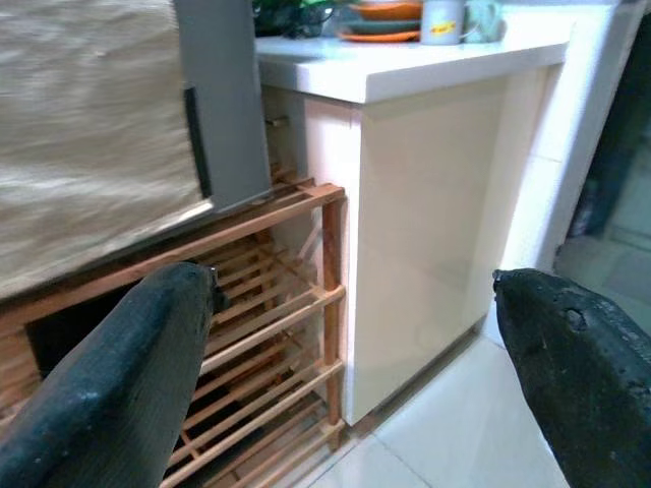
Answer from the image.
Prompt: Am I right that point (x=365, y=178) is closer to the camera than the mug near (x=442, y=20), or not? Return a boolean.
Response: true

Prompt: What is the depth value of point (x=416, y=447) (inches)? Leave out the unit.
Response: 33.9

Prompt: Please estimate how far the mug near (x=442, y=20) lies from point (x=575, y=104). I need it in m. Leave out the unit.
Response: 0.291

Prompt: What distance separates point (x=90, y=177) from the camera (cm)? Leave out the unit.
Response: 38.5

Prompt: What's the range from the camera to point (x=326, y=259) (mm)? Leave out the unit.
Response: 661

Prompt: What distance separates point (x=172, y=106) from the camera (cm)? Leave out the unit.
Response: 40.7

